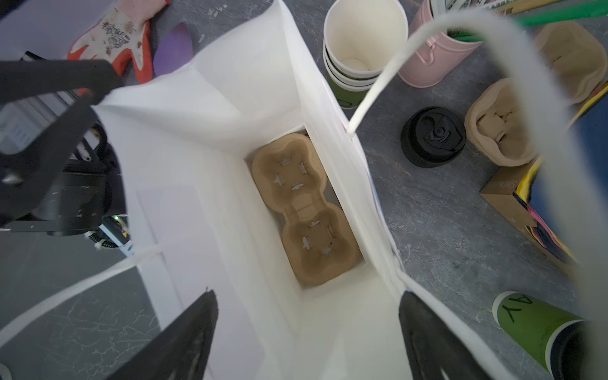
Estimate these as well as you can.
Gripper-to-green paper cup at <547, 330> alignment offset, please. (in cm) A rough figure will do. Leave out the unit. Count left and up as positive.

-30, -18

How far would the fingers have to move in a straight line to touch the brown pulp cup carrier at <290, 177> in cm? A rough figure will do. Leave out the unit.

27

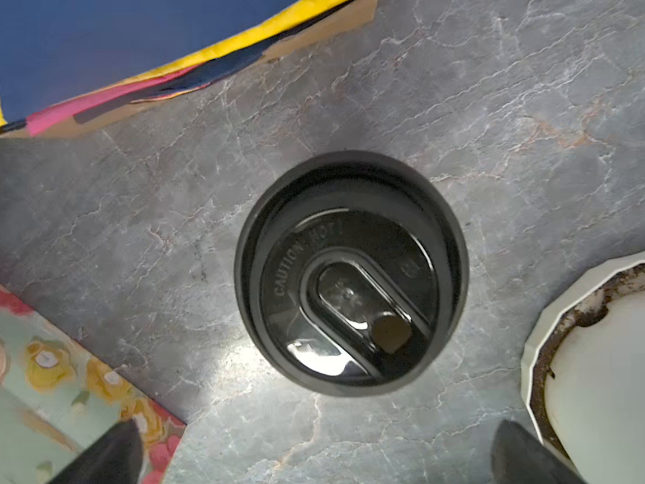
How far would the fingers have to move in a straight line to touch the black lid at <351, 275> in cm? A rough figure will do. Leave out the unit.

5

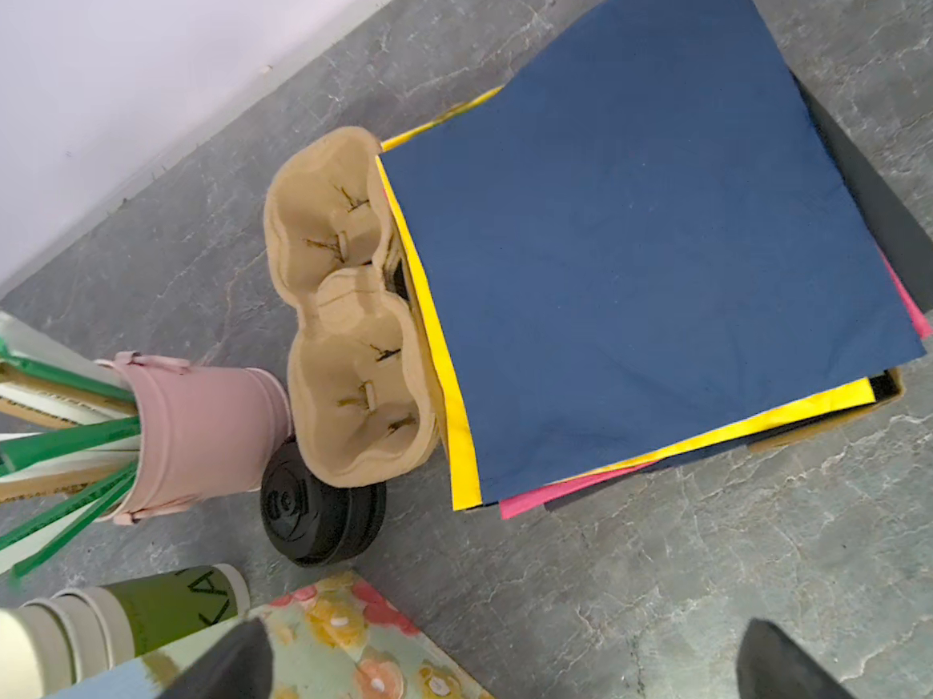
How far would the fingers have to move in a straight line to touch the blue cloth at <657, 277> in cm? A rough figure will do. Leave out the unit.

20

